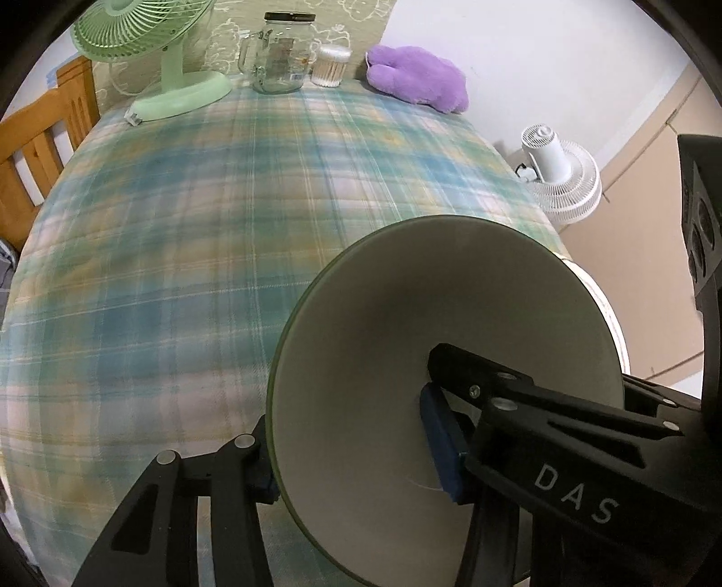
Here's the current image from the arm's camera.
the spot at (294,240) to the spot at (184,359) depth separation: 56 mm
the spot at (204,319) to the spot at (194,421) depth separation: 26 mm
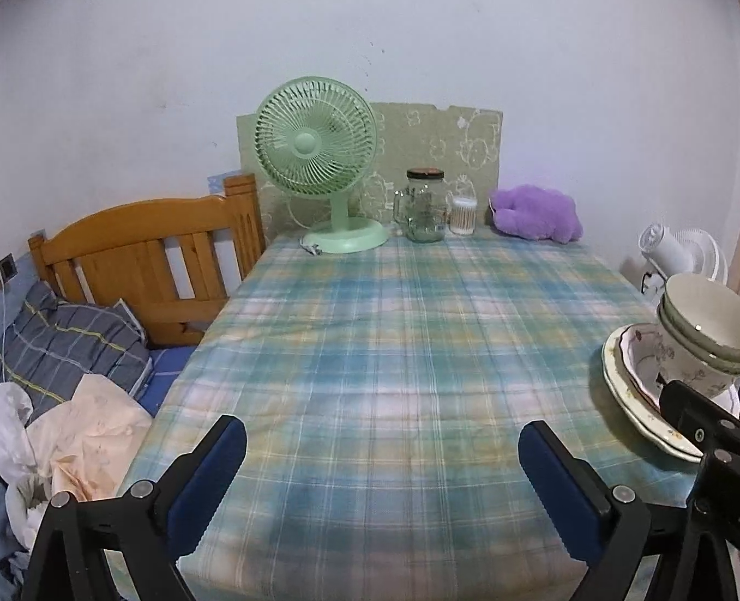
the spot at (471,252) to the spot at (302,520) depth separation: 404 mm
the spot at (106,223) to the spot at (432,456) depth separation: 470 mm
